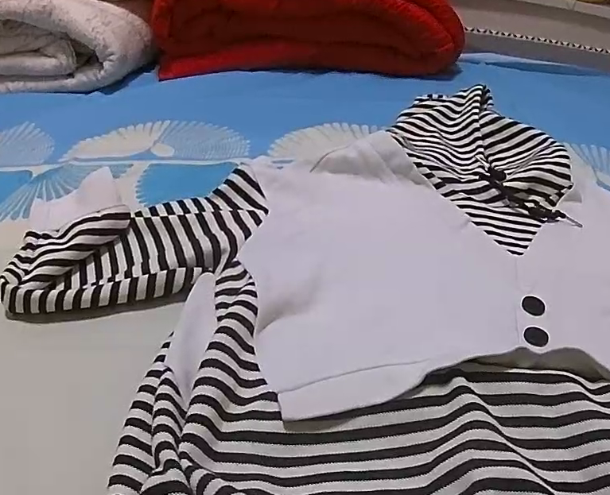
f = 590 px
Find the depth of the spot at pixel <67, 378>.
41.0 cm.
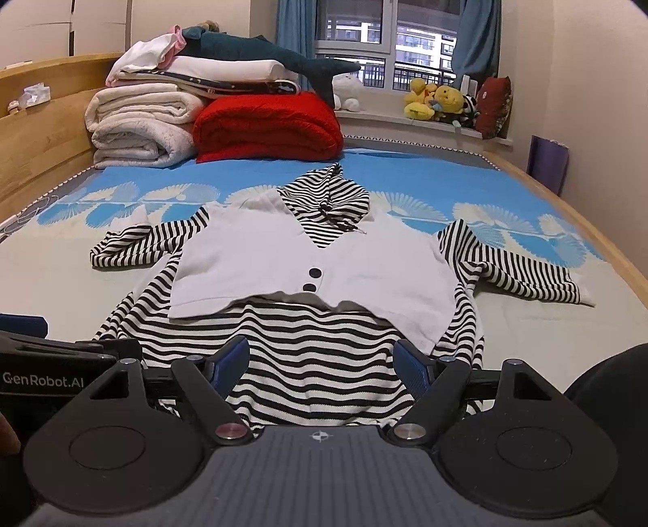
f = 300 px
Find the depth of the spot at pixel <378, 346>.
33.5 cm.
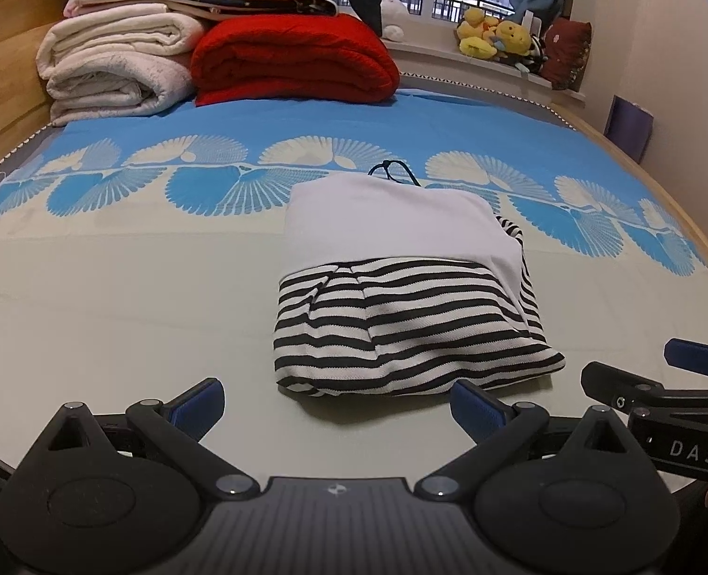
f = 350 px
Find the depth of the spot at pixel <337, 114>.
78.9 cm.
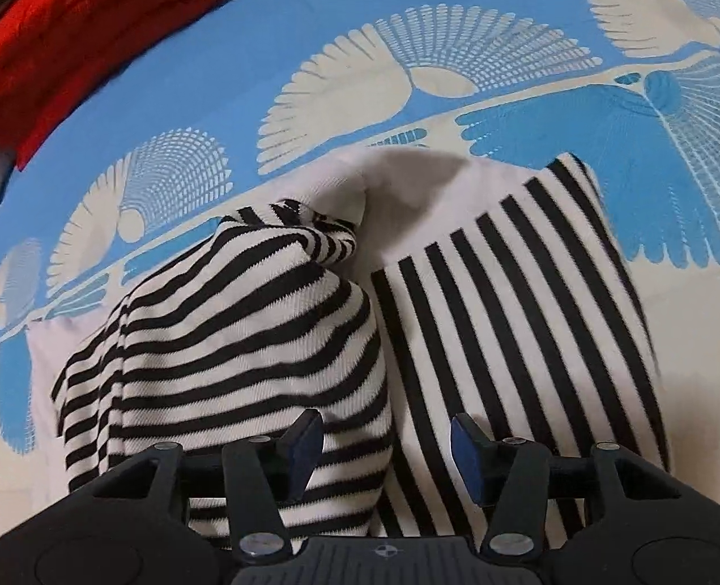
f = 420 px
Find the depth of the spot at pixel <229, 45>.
43.9 cm.
